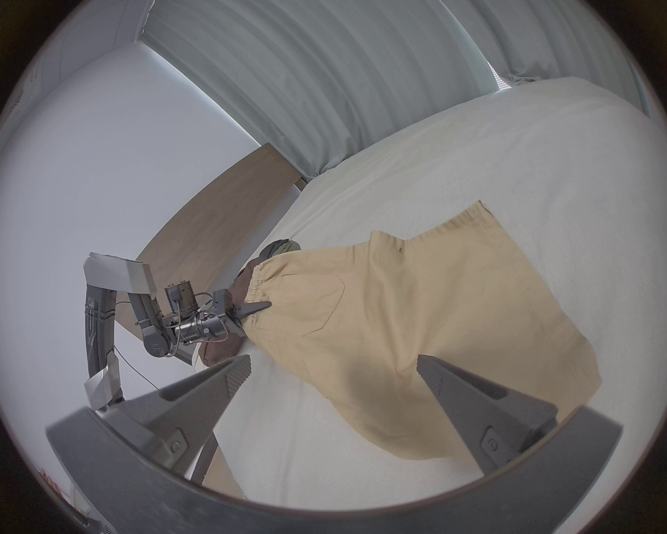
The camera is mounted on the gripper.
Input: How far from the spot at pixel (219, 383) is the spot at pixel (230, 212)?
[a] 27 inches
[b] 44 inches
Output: b
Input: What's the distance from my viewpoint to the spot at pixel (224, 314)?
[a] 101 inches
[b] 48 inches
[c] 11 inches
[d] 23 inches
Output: c
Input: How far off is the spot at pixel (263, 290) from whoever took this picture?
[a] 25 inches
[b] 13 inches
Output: b
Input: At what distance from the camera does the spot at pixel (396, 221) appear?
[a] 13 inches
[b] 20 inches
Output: a
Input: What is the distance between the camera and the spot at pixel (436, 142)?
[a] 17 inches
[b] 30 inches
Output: a
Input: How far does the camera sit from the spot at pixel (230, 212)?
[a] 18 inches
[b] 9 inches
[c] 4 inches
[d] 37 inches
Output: d
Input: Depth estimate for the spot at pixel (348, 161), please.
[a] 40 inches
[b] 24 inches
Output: a
